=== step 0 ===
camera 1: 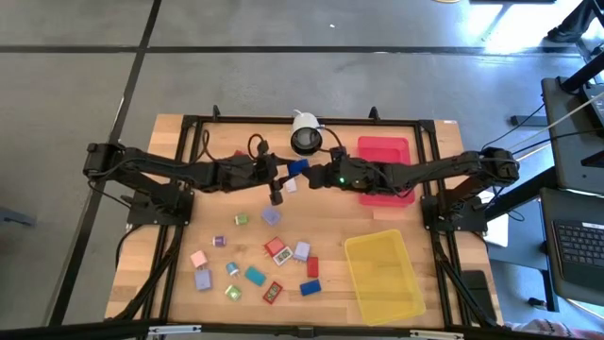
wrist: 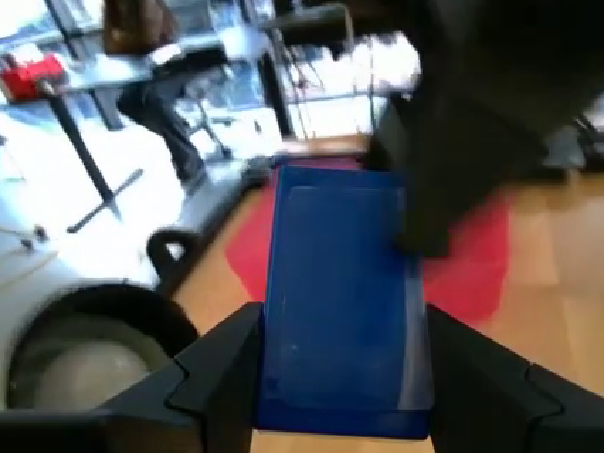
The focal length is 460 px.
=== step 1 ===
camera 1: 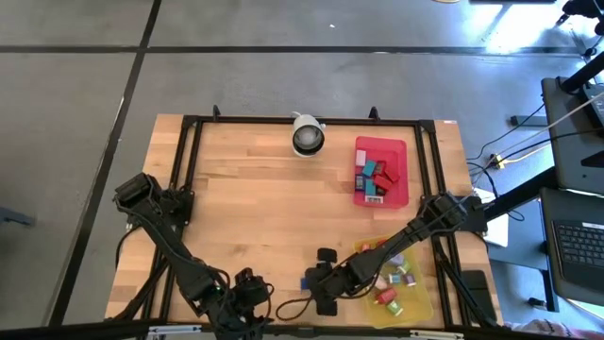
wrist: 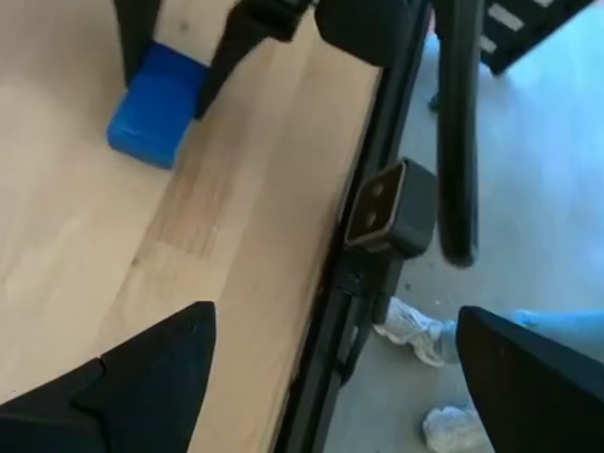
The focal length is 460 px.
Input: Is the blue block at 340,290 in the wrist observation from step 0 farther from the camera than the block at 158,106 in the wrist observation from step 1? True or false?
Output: False
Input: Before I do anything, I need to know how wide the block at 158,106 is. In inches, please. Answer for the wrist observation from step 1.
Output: 1.3 inches
